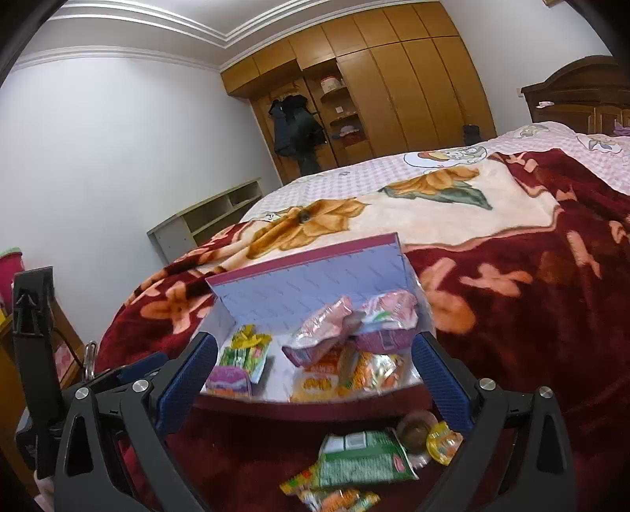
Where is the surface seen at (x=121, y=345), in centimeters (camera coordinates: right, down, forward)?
(-36.7, 15.2, 32.9)

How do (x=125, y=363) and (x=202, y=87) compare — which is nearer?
(x=125, y=363)

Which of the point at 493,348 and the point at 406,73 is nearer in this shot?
the point at 493,348

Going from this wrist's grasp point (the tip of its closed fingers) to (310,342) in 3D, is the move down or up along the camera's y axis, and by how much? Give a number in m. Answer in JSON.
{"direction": "down", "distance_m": 0.024}

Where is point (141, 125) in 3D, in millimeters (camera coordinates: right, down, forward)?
(-1429, -1150, 1357)

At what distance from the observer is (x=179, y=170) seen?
176.0 cm

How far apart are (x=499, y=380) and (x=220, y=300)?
1.220 ft

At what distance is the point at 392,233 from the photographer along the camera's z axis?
250mm

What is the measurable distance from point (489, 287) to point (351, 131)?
3.024 m

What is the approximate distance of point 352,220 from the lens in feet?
1.952

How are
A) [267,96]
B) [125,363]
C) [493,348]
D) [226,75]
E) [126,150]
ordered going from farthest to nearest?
[267,96] → [226,75] → [126,150] → [125,363] → [493,348]

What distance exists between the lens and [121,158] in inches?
47.50

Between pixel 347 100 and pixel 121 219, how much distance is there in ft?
9.574

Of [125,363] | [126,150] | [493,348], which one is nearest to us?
[493,348]

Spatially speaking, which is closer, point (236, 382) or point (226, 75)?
point (236, 382)

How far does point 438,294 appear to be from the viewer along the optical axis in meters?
0.262

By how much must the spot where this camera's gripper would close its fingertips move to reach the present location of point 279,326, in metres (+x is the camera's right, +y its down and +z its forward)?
(-0.051, 0.050, 0.200)

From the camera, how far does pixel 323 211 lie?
751mm

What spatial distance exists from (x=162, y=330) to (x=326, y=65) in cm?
317.6

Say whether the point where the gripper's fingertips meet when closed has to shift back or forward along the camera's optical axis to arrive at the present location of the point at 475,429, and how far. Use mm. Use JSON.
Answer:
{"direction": "back", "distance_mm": 85}

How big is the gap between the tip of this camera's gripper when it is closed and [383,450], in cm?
10.7

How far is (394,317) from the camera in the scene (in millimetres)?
208

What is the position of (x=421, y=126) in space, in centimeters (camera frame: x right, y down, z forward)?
(119.9, -157.0, 224.1)

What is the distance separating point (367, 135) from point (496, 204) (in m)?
2.488

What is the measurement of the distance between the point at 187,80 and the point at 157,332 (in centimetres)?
285.8

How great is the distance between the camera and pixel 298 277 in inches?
12.15

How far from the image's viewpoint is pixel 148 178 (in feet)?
4.762
